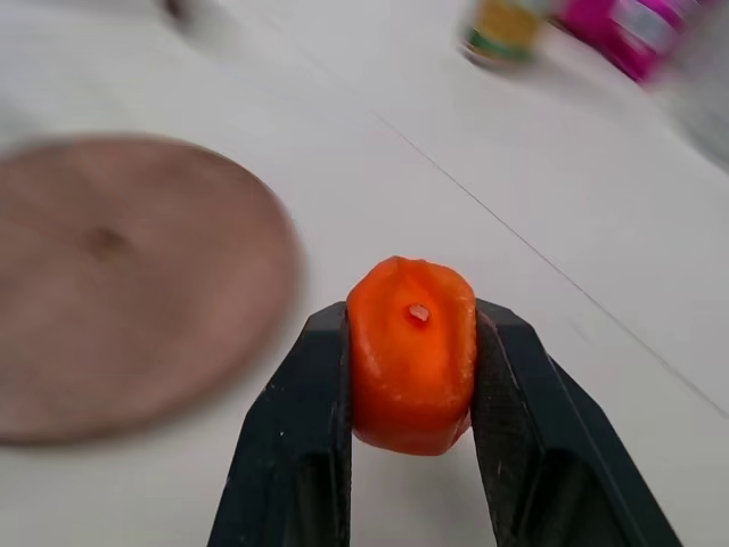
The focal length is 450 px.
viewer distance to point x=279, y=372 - 7.0 centimetres
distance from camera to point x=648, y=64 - 41.3 centimetres
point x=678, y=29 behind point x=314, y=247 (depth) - 19.0 centimetres
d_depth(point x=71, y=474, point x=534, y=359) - 5.8 centimetres
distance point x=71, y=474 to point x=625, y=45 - 52.3 centimetres
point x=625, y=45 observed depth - 41.9 centimetres
